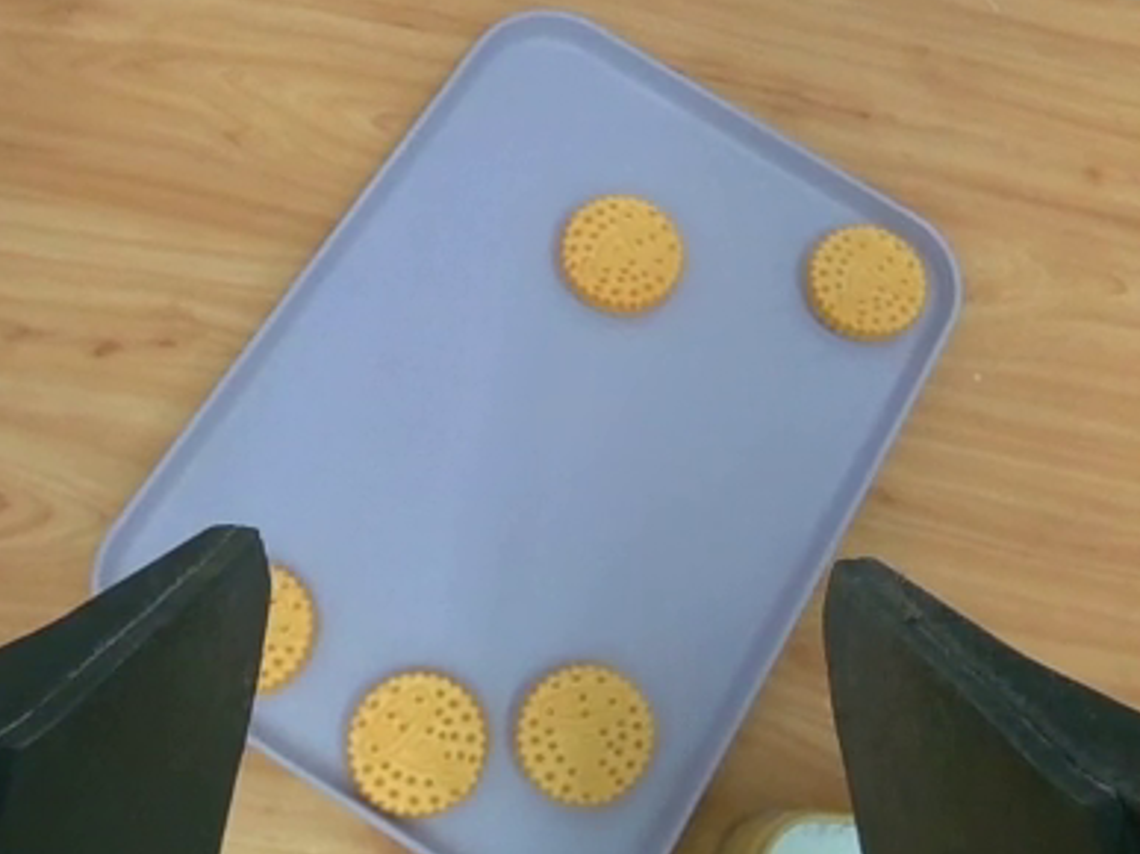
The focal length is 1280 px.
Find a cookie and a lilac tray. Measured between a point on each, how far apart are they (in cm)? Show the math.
Cookie: pixel (416, 722), depth: about 43.1 cm
Lilac tray: pixel (546, 481), depth: about 47.2 cm
Difference in the image plane: about 9.1 cm
Depth difference = 47.2 - 43.1 = 4.1 cm
Total distance = sqrt(difference in the image plane^2 + depth difference^2) = sqrt(9.1^2 + 4.1^2) = 10.0 cm
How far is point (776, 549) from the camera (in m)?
0.474
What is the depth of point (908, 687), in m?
0.116
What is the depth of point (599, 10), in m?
0.540
